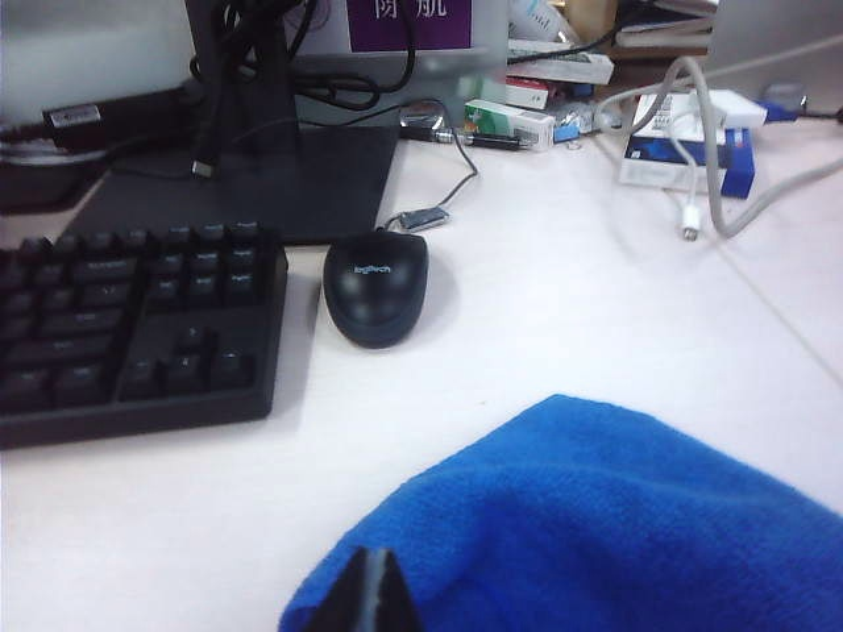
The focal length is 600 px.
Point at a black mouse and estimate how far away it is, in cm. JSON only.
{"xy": [376, 287], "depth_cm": 32.4}
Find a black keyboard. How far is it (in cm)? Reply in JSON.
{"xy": [131, 323], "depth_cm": 30.6}
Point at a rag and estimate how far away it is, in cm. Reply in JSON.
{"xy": [594, 527], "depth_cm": 16.6}
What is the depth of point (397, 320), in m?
0.32
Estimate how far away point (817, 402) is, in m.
0.29
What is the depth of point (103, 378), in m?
0.28
